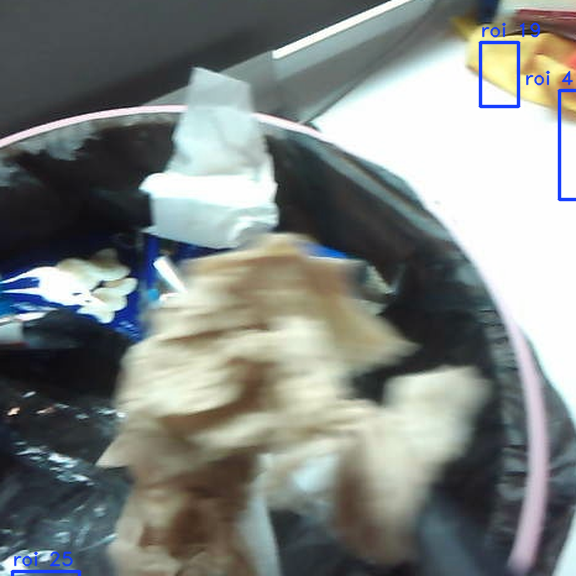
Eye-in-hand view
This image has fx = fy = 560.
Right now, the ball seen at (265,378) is 4.6 cm from the gripper tips.
